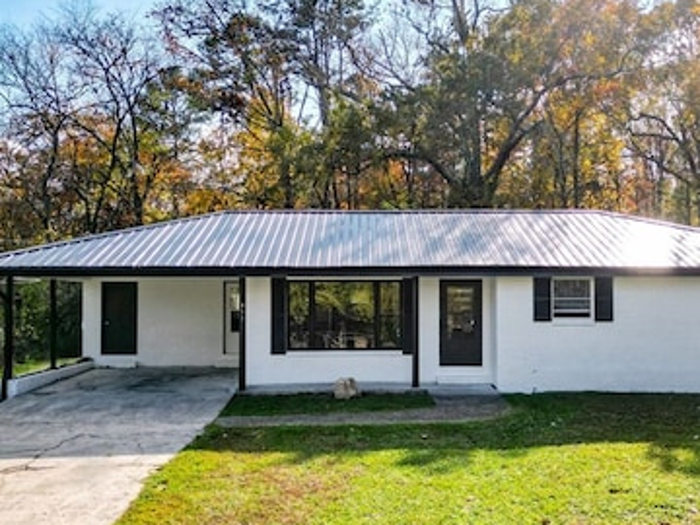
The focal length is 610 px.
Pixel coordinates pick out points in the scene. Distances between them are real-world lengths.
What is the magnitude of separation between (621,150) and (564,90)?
502 centimetres

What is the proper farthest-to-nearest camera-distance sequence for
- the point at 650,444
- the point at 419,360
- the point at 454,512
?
1. the point at 419,360
2. the point at 650,444
3. the point at 454,512

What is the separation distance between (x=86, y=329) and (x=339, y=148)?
10.3 meters

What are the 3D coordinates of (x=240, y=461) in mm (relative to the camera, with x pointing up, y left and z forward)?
(-2162, 1177, 6640)

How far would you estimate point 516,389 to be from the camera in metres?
10.5

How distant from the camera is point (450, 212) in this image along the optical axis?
1375 centimetres

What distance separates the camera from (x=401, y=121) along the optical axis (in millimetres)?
20794

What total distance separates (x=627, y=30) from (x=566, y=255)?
13821 millimetres

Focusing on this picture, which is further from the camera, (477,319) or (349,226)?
(349,226)

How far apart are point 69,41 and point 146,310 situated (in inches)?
537

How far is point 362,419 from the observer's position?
28.3 ft

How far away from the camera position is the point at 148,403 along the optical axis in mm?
10077

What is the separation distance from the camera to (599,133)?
2416cm

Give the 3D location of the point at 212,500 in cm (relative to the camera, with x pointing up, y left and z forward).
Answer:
(-210, 120, 540)

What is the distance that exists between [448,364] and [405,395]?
1219mm

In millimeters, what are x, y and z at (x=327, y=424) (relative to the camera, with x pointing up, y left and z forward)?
(-2223, 291, 8319)

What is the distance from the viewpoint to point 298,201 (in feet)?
74.8

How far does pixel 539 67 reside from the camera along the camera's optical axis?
20.8 metres

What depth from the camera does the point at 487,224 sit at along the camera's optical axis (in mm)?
12864

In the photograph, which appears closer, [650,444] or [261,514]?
[261,514]

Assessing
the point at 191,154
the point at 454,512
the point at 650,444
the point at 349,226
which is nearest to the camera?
the point at 454,512

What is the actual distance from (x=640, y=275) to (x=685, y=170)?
60.4ft

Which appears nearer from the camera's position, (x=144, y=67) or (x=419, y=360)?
(x=419, y=360)
